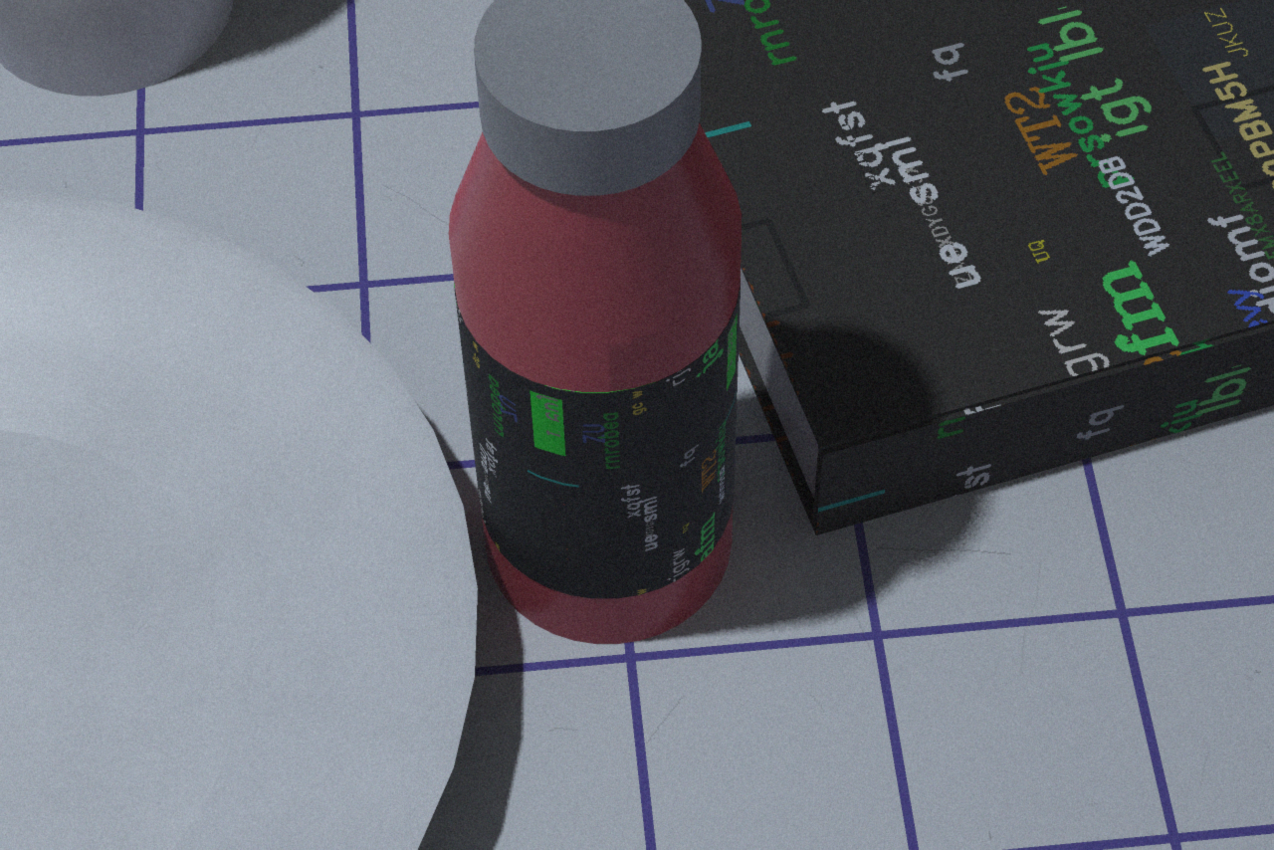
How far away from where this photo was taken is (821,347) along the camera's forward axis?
0.432 m

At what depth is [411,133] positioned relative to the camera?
494mm

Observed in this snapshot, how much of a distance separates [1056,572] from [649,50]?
0.461 ft

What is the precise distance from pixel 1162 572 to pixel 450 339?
132 mm

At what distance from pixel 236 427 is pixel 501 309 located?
96 millimetres

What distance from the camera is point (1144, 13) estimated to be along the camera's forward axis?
1.555 feet

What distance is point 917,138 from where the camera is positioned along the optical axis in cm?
45.8

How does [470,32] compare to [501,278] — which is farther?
[470,32]

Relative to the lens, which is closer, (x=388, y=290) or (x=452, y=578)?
(x=452, y=578)

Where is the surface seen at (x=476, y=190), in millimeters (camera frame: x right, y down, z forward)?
(-22, -32, 359)

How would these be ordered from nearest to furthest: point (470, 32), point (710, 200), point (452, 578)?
point (710, 200) → point (452, 578) → point (470, 32)

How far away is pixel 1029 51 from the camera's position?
0.469m

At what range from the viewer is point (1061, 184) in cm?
45.1

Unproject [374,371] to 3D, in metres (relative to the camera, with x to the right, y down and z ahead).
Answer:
(-0.044, -0.009, 0.436)

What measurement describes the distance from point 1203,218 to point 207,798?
0.638 ft

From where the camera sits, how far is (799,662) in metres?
0.428

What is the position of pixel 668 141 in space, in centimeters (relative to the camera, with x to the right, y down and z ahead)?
(0.4, -3.7, 34.1)

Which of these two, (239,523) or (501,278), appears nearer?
(501,278)

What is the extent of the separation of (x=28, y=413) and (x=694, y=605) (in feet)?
0.400

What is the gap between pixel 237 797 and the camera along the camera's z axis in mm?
409

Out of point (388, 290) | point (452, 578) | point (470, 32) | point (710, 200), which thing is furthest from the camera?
point (470, 32)

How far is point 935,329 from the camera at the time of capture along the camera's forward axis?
0.434 meters
